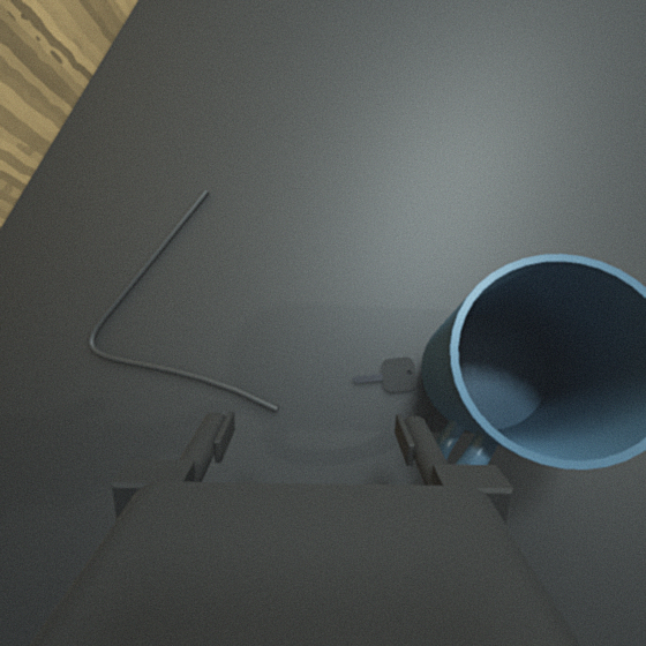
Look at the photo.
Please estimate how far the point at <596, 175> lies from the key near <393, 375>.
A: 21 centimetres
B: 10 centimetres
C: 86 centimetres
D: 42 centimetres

A

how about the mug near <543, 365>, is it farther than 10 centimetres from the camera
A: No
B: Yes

B

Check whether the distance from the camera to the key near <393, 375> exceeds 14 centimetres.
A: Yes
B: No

A

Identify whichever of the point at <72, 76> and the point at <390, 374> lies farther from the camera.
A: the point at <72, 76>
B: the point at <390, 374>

A

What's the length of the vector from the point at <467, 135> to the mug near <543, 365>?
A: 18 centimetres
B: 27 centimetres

A

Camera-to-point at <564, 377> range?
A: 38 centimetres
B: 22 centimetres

B

